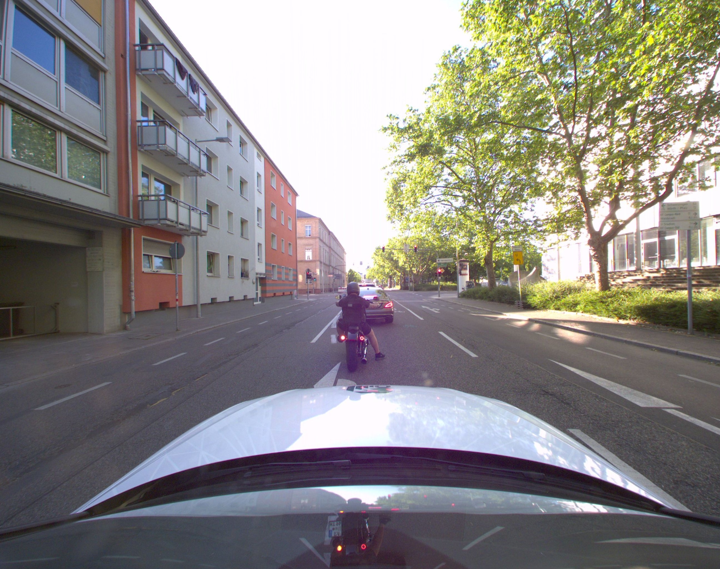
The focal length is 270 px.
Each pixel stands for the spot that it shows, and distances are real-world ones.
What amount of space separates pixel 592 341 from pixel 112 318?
1479cm

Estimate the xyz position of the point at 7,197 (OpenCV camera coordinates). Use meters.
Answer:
(-7.94, -1.87, 5.98)

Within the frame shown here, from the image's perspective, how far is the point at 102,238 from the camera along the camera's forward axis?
886 cm

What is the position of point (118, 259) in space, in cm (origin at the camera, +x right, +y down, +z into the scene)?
(-858, -79, 939)

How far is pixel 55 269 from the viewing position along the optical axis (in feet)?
29.8

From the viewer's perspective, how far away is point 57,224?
25.5 feet

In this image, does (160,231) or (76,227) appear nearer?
(76,227)

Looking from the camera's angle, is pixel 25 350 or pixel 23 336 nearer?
pixel 25 350

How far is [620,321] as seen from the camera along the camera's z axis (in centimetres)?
941

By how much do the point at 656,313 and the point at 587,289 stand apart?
339 cm

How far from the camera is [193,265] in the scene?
42.9 feet

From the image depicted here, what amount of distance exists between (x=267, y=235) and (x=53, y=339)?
623 inches

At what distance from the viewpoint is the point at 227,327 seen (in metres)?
10.8

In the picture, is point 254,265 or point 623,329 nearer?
point 623,329

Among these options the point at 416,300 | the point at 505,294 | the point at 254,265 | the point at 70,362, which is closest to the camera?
the point at 70,362

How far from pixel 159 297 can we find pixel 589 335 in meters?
15.3

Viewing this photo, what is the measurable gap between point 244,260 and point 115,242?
975 centimetres

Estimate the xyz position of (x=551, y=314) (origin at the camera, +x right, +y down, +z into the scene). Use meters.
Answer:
(8.25, 1.36, 11.93)

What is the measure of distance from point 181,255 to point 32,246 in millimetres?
4609

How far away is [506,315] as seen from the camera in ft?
42.3

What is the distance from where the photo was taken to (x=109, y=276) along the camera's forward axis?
29.5 feet

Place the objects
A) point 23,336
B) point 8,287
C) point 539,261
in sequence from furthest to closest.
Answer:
point 539,261 > point 8,287 > point 23,336

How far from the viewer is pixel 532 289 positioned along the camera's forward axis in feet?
48.5
